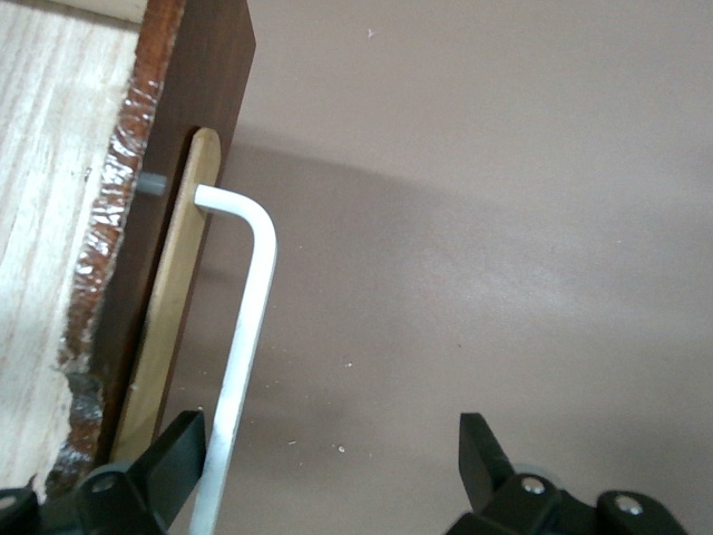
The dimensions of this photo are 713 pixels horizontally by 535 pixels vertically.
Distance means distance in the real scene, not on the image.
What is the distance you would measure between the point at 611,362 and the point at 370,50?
27.9cm

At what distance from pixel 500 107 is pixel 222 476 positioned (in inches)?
11.52

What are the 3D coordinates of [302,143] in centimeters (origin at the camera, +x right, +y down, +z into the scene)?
(-4.0, -9.1, 30.3)

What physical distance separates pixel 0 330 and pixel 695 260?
406mm

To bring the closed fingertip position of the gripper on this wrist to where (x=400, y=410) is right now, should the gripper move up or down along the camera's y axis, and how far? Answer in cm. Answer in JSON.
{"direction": "down", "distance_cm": 3.0}

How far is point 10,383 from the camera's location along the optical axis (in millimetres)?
165

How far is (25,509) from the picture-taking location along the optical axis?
10.0 cm

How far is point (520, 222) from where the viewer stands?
0.303 meters

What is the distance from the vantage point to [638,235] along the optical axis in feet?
1.004

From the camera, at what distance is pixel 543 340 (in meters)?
0.296

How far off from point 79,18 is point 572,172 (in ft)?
0.987

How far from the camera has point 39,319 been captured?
168 mm

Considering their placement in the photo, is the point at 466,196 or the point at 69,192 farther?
the point at 466,196

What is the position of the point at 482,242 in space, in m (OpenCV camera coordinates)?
(0.086, -0.021, 0.301)

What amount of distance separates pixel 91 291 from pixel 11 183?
0.108m

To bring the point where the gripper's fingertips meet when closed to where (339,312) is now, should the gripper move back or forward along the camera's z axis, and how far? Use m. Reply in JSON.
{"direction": "forward", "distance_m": 0.128}

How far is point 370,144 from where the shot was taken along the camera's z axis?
30.5cm

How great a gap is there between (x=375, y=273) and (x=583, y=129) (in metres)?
0.185

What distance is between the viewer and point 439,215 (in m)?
0.302

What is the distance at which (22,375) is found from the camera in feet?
0.544

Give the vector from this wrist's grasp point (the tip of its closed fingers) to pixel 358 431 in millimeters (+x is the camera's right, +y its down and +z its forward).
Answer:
(9, 43, 121)

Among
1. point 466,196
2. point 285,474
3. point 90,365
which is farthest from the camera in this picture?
point 466,196

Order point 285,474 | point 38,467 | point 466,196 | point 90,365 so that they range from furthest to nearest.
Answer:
1. point 466,196
2. point 285,474
3. point 38,467
4. point 90,365

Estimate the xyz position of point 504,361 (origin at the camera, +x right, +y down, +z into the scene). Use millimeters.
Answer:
(98, 61, 293)

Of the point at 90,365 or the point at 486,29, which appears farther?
the point at 486,29

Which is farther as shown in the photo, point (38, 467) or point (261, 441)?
point (261, 441)

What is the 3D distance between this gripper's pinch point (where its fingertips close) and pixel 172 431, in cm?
5.8
